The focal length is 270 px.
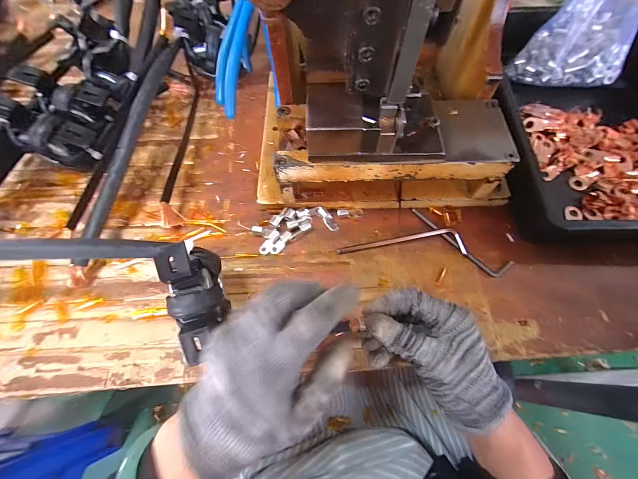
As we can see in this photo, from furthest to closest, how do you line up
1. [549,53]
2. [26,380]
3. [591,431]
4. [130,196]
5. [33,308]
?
[591,431]
[549,53]
[130,196]
[33,308]
[26,380]

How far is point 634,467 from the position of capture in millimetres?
761

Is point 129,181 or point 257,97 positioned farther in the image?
point 257,97

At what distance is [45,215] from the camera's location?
0.344 meters

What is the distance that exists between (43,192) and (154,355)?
0.280 metres

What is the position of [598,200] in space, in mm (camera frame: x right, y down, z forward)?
(332, -46, 326)

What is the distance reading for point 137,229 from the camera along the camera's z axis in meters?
0.339

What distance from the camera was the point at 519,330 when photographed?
0.917 feet

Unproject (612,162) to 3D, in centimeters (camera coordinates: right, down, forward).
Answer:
(37.4, -9.8, 34.9)

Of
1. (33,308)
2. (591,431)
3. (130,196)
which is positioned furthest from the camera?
(591,431)

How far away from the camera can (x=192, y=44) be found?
38.8 centimetres

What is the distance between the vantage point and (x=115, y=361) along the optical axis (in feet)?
0.897

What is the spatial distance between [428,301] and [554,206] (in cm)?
24.7

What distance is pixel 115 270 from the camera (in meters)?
0.315

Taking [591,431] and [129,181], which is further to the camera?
[591,431]

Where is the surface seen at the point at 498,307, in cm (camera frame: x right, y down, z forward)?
(19.0, 7.2, 29.1)

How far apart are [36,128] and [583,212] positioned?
64.9 cm

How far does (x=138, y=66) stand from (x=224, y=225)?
0.254 m

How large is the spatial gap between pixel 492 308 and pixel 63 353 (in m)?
0.445

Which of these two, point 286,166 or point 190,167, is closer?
point 286,166

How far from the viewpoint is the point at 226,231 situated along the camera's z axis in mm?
335

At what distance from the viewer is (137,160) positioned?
1.248ft

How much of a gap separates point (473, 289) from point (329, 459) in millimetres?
256
